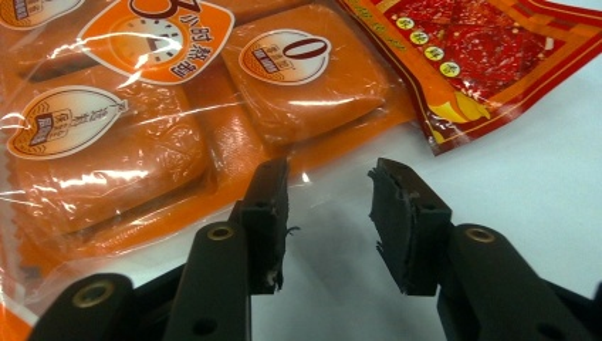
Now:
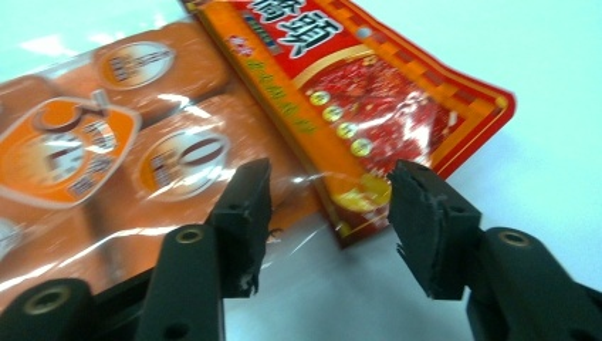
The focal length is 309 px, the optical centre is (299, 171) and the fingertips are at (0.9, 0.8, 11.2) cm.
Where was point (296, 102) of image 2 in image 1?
[383, 23]
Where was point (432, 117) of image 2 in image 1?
[523, 44]
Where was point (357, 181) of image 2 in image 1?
[449, 96]
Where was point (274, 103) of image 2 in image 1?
[364, 19]
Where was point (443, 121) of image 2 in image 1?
[538, 46]
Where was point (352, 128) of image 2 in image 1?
[440, 52]
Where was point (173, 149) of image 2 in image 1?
[276, 44]
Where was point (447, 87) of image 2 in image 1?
[542, 17]
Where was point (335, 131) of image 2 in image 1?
[424, 53]
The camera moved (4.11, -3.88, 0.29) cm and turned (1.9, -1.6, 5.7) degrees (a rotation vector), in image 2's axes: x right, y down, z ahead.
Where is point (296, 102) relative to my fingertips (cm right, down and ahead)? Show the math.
Same point in image 1: (383, 23)
Lens distortion: small
Corrected for the turn = (383, 23) rotated by (-1.9, 1.6, -5.7) degrees = (376, 26)
Parallax in x = 376 - 296 = 80 px
Pixels from centre = 376 - 299 = 77 px
Depth = (focal length × move right - pixels from centre × move ahead) / parallax = (309 × 4.11 - 77 × 0.29) / 80 = (1269.99 - 22.33) / 80 = 1247.66 / 80 = 15.6 cm
Right of the camera = (x - centre x) × depth / focal length = (296 - 299) × 15.6 / 309 = -0.2 cm
Down from the camera = (y - centre y) × depth / focal length = (102 - 171) × 15.6 / 309 = -3.5 cm
From the fingertips = (right, down, depth) - fingertips = (-0.2, -3.5, 15.6) - (0.9, 0.8, 11.2) = (-1.1, -4.3, 4.4) cm
Would the fingertips close on that exact spot? no
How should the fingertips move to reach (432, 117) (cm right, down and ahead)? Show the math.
Same point in image 1: (523, 44)
Lens distortion: small
Corrected for the turn = (523, 44) rotated by (-1.9, 1.6, -5.7) degrees = (520, 31)
Parallax in x = 520 - 432 = 88 px
Pixels from centre = 520 - 299 = 221 px
Depth = (focal length × move right - pixels from centre × move ahead) / parallax = (309 × 4.11 - 221 × 0.29) / 88 = (1269.99 - 64.09) / 88 = 1205.9 / 88 = 13.7 cm
Right of the camera = (x - centre x) × depth / focal length = (432 - 299) × 13.7 / 309 = 5.9 cm
Down from the camera = (y - centre y) × depth / focal length = (117 - 171) × 13.7 / 309 = -2.4 cm
From the fingertips = (right, down, depth) - fingertips = (5.9, -2.4, 13.7) - (0.9, 0.8, 11.2) = (5.0, -3.2, 2.5) cm
Would the fingertips close on that exact spot? no
